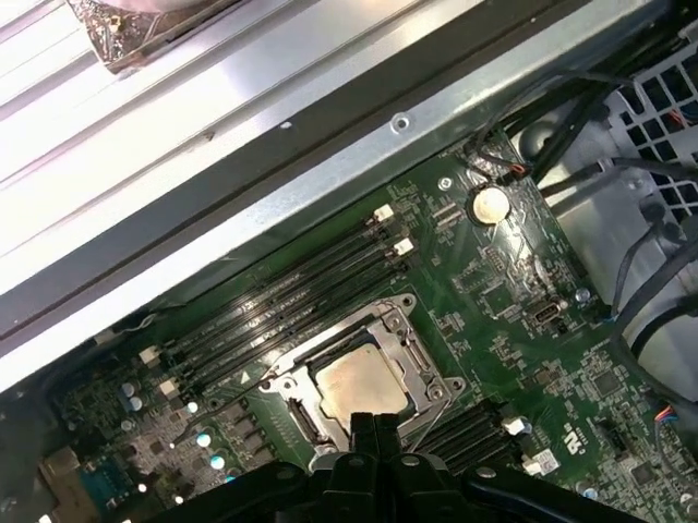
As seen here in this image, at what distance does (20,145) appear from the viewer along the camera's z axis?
0.268 m

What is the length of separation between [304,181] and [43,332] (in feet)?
0.226

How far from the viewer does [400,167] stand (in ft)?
0.741

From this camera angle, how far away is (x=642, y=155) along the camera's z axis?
0.245 m

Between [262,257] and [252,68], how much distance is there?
0.397ft

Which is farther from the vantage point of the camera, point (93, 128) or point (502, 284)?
point (93, 128)

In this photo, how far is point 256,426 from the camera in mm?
249

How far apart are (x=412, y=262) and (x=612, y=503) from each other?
0.184 metres

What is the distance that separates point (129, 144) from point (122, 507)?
21.5 cm

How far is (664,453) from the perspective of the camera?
0.813 ft

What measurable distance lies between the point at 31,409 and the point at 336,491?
182 millimetres

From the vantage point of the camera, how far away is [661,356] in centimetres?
25.9

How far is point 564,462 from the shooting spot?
0.249 m

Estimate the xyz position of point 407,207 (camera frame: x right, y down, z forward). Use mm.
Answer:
(34, -33, 244)

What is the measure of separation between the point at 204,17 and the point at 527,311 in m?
0.261

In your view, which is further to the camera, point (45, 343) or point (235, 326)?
point (235, 326)

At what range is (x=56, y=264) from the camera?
96 millimetres

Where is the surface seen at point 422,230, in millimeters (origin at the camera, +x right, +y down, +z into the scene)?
(43, -20, 245)

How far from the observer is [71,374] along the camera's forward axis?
236 mm

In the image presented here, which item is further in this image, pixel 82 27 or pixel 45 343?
pixel 82 27

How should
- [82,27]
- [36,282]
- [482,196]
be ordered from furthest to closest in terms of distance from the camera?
[82,27], [482,196], [36,282]

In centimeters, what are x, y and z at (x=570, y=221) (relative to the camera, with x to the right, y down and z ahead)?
(13.4, -2.7, 25.7)

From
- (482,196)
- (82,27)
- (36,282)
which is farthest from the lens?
(82,27)
